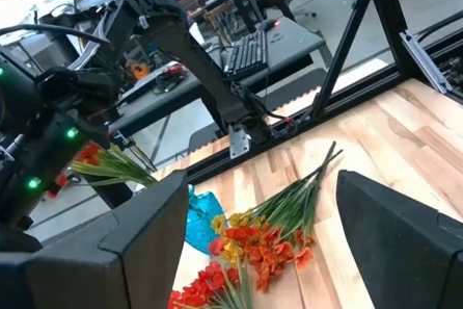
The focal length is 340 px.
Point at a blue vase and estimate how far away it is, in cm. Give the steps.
Position in the image: (206, 209)
Endpoints: (202, 250), (207, 192)
Apparent size = sqrt((207 - 202)**2 + (250 - 192)**2) = 58 px
True size ~ 9.8 cm
Distance from the camera = focal length * true size / apparent size = 340 * 9.8 / 58 = 57.4 cm
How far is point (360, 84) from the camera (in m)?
0.773
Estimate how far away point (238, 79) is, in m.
1.098
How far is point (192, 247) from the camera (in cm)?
63.2
